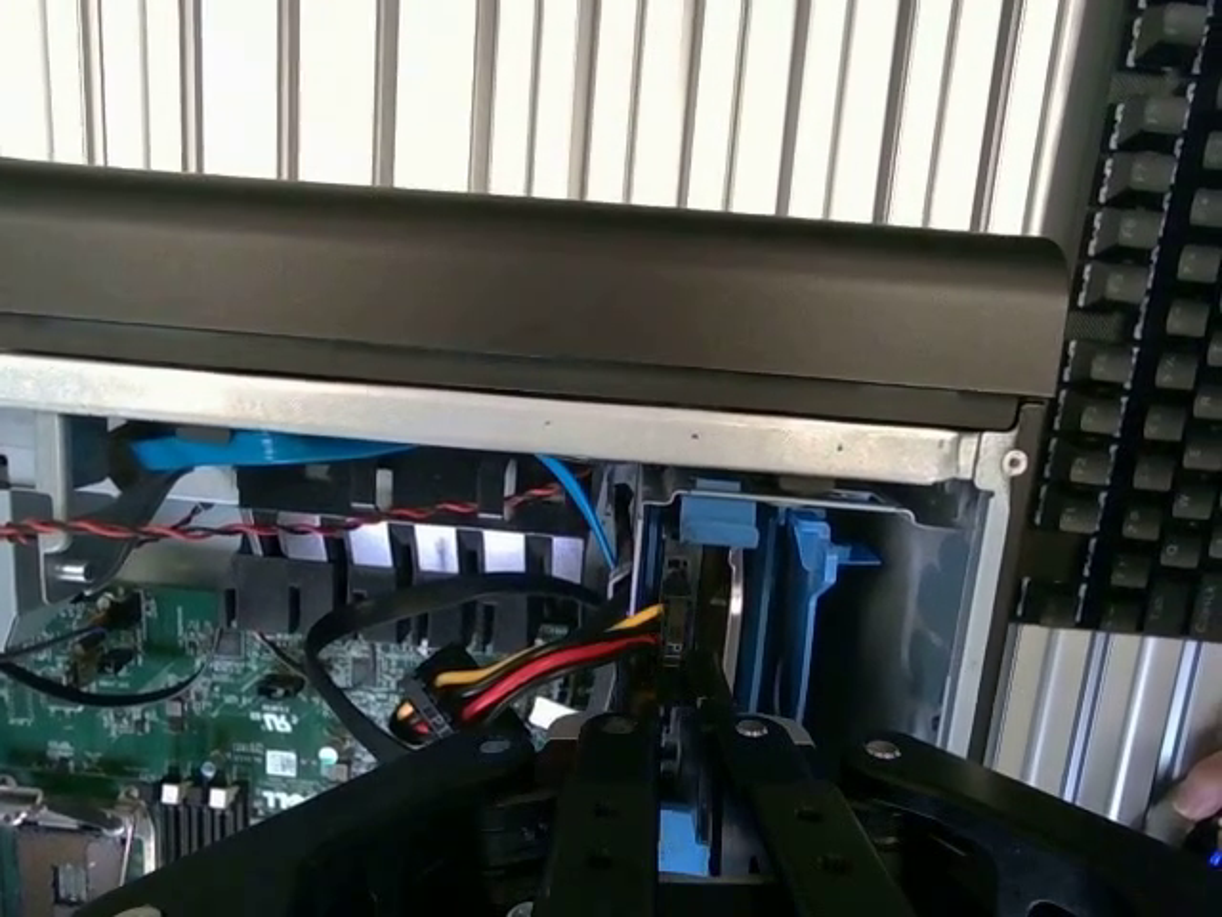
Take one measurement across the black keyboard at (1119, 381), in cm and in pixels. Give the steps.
Physical span ≈ 21.2 cm
Endpoints: (1119, 56), (1119, 631)
Span in the image = 631 - 56 = 575 px
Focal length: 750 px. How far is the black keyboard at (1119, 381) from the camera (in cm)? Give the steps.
Distance = focal length × physical span / span in the image = 750 × 21.2 / 575 = 27.7 cm
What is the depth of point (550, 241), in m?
0.139
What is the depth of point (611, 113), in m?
0.297
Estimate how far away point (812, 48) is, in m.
0.292
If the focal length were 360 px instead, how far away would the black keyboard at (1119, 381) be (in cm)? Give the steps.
Distance = focal length × physical span / span in the image = 360 × 21.2 / 575 = 13.3 cm
